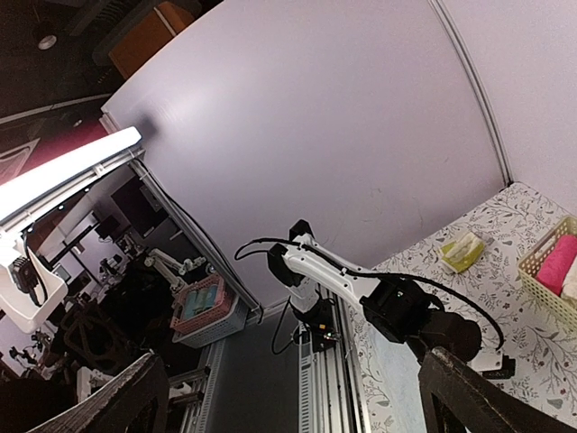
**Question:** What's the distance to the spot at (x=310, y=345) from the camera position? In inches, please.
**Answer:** Around 33.0 inches

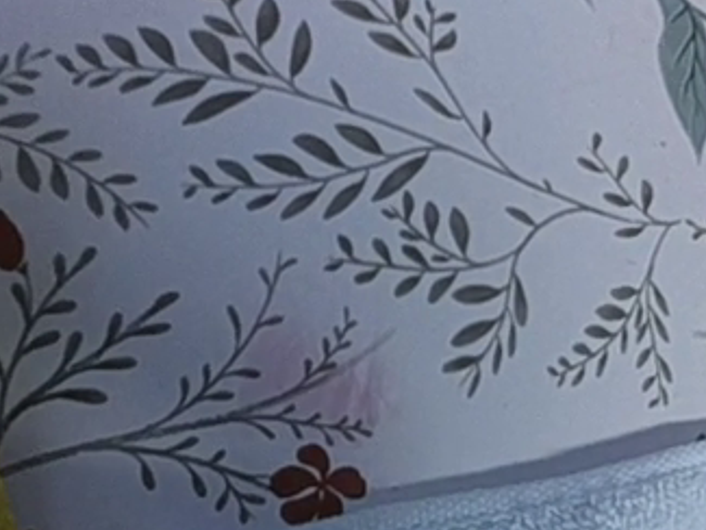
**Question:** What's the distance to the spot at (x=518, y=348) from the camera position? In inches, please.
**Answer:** Around 5.0 inches

